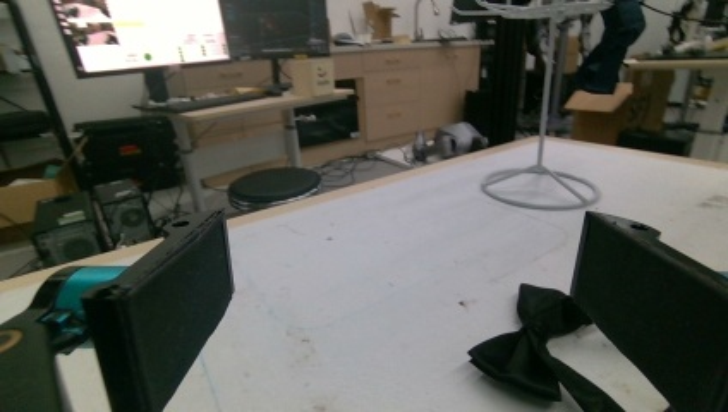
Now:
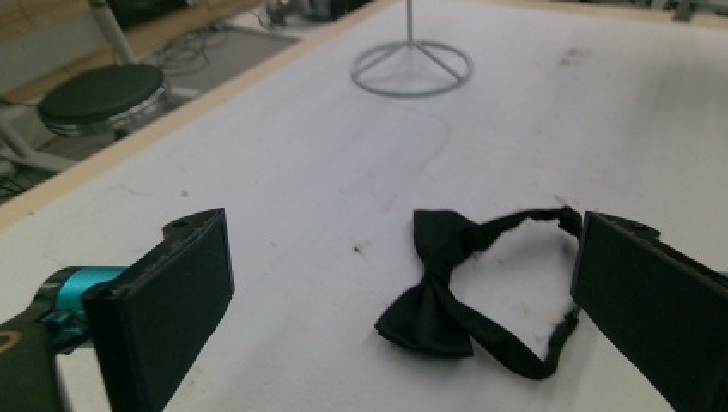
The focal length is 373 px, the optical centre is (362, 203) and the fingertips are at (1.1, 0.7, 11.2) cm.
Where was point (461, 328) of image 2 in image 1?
[551, 374]
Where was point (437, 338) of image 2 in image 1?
[526, 375]
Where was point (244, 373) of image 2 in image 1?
[347, 363]
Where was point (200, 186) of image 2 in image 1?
[342, 236]
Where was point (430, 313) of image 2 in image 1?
[522, 355]
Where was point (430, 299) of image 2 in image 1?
[524, 345]
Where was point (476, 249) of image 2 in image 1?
[578, 326]
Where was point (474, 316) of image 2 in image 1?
[566, 369]
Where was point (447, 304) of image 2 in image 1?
[540, 353]
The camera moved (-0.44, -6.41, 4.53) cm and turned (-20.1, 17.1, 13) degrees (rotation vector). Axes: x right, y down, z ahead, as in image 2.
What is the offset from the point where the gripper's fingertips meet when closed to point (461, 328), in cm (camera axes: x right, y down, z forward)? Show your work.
In image 1: (551, 374)
Lens distortion: small
Without the rotation = (551, 374) rotated by (20.1, -17.1, -13) degrees = (432, 197)
Disparity in y = 197 - 328 = -131 px
Pixels from centre = 197 - 203 = -6 px
Depth = (focal length * move down - pixels from centre * move ahead) / disparity = (373 * (-6.41) - (-6) * 4.53) / (-131) = (-2390.93 - (-27.18)) / (-131) = -2363.75 / (-131) = 18.0 cm
Right of the camera = (x - centre x) * depth / focal length = (461 - 362) * 18.0 / 373 = 4.8 cm
Down from the camera = (y - centre y) * depth / focal length = (328 - 203) * 18.0 / 373 = 6.0 cm
Offset = (right, down, depth) - fingertips = (4.8, 6.0, 18.0) - (1.1, 0.7, 11.2) = (3.7, 5.3, 6.8) cm
Between the fingers? no
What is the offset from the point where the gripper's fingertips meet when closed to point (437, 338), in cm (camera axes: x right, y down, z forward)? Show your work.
In image 1: (526, 375)
Lens distortion: small
Without the rotation = (526, 375) rotated by (20.1, -17.1, -13) degrees = (413, 203)
Disparity in y = 203 - 338 = -135 px
Pixels from centre = 203 - 203 = 0 px
Depth = (focal length * move down - pixels from centre * move ahead) / disparity = (373 * (-6.41) - 0 * 4.53) / (-135) = (-2390.93 - 0) / (-135) = -2390.93 / (-135) = 17.7 cm
Right of the camera = (x - centre x) * depth / focal length = (437 - 362) * 17.7 / 373 = 3.6 cm
Down from the camera = (y - centre y) * depth / focal length = (338 - 203) * 17.7 / 373 = 6.4 cm
Offset = (right, down, depth) - fingertips = (3.6, 6.4, 17.7) - (1.1, 0.7, 11.2) = (2.5, 5.7, 6.5) cm
Between the fingers? no
